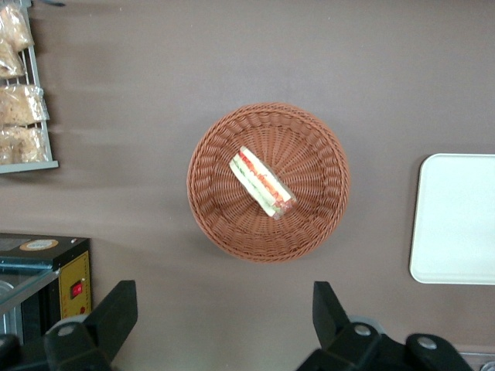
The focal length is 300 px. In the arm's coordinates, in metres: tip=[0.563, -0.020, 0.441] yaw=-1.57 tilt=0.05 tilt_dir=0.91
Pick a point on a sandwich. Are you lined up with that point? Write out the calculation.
Sandwich: pixel (263, 182)
Going straight down, the gripper lands at: (249, 192)
Gap right in the picture ≈ 0.024 m
Gap up in the picture ≈ 0.017 m
Picture right, in the arm's axes = (cos(yaw), sin(yaw)) = (cos(-1.57), sin(-1.57)) = (0.001, -1.000)
Picture up, in the arm's axes = (-sin(yaw), cos(yaw)) = (1.000, 0.001)
Move = gap right * picture right + gap up * picture up = 0.024 * (0.001, -1.000) + 0.017 * (1.000, 0.001) = (0.017, -0.024) m
Goal = tip + move = (0.563, -0.020) + (0.017, -0.024) = (0.580, -0.044) m
Distance to move = sqrt(0.017^2 + (-0.024)^2) = 0.029 m
Lined up (within 0.02 m)? 0.029 >= 0.02, so no
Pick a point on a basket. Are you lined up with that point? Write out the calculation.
Basket: pixel (309, 154)
Going straight down, the gripper lands at: (249, 192)
Gap right in the picture ≈ 0.113 m
Gap up in the picture ≈ 0.059 m
Picture right, in the arm's axes = (cos(yaw), sin(yaw)) = (cos(-1.57), sin(-1.57)) = (0.001, -1.000)
Picture up, in the arm's axes = (-sin(yaw), cos(yaw)) = (1.000, 0.001)
Move = gap right * picture right + gap up * picture up = 0.113 * (0.001, -1.000) + 0.059 * (1.000, 0.001) = (0.059, -0.113) m
Goal = tip + move = (0.563, -0.020) + (0.059, -0.113) = (0.622, -0.133) m
Distance to move = sqrt(0.059^2 + (-0.113)^2) = 0.127 m
Lined up (within 0.02 m)? 0.127 >= 0.02, so no
